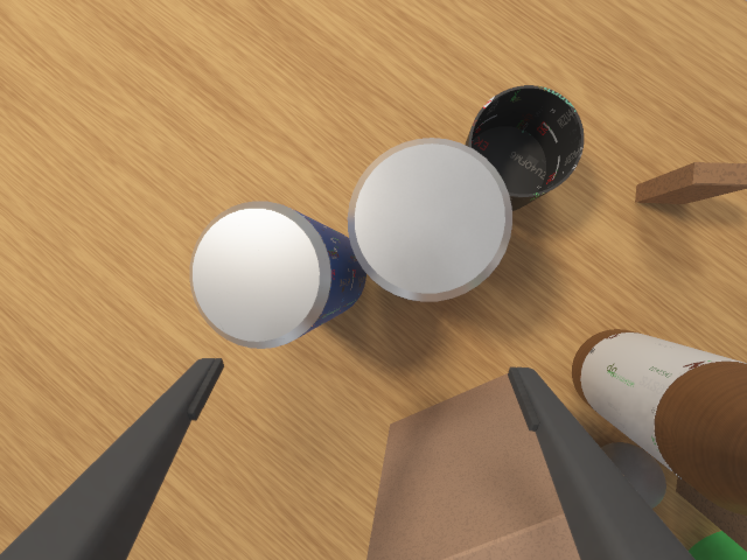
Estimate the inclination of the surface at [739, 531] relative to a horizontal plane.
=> 90°
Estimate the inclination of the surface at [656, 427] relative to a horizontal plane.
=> 90°
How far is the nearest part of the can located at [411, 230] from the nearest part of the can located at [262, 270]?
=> 0.009 m
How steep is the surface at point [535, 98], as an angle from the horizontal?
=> 90°
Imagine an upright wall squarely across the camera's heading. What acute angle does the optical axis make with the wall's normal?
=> 83°
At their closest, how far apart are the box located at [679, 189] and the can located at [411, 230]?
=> 0.109 m
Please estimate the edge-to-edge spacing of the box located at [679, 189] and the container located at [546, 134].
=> 0.061 m
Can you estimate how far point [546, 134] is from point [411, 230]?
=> 0.141 m
